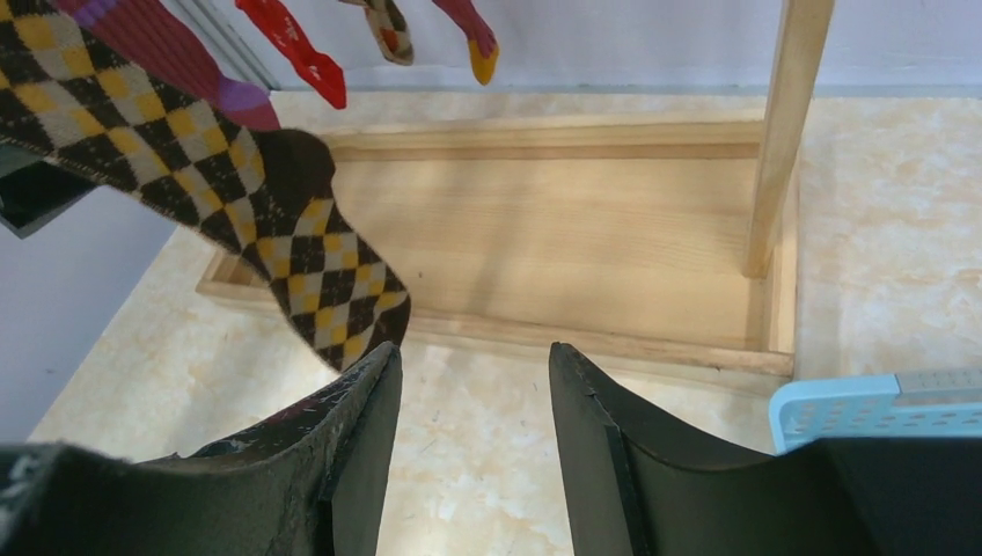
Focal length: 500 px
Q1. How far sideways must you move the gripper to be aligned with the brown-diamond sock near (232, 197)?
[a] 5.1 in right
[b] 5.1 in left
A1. b

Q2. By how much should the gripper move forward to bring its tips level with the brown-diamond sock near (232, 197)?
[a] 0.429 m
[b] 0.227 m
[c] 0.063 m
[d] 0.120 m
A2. d

